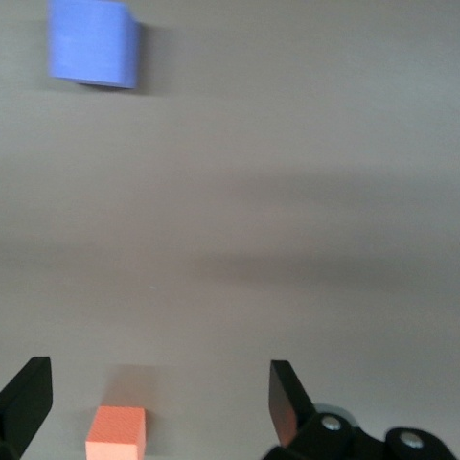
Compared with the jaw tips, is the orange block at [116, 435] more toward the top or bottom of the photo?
The orange block at [116, 435] is closer to the bottom edge than the jaw tips.
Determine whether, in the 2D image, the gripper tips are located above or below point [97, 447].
In the 2D image, the gripper tips are above point [97, 447].
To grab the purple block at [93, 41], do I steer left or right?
Easy: left.
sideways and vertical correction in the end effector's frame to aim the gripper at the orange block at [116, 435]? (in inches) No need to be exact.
Shift 3 in left and 8 in down.
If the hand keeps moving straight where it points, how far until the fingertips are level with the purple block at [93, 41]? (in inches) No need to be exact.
Around 6 in forward.
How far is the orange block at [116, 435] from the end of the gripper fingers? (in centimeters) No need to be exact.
Approximately 34 cm.
